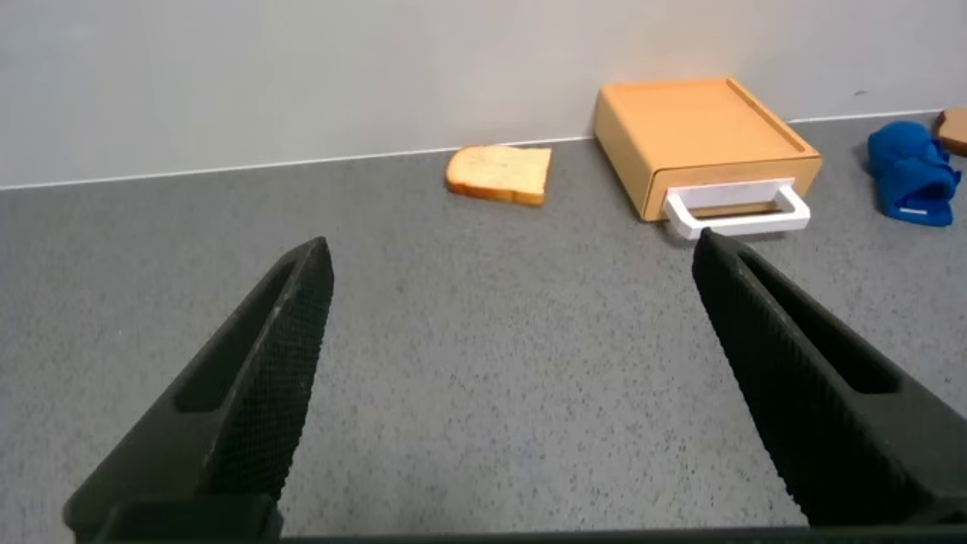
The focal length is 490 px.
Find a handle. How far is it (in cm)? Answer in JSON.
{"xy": [771, 189], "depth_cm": 39.7}
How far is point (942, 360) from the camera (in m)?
0.296
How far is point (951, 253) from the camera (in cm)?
35.9
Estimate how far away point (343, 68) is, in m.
0.448
